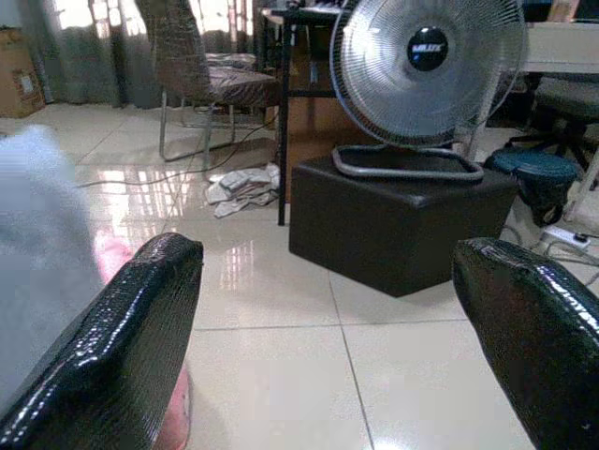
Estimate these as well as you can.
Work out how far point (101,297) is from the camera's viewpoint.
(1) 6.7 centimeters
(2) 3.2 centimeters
(1) 6.7 centimeters
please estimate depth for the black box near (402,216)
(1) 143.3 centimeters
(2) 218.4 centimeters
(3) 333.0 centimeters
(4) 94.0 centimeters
(4) 94.0 centimeters
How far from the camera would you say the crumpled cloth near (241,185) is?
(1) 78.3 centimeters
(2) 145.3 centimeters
(2) 145.3 centimeters
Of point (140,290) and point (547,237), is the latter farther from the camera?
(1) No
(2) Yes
(2) Yes
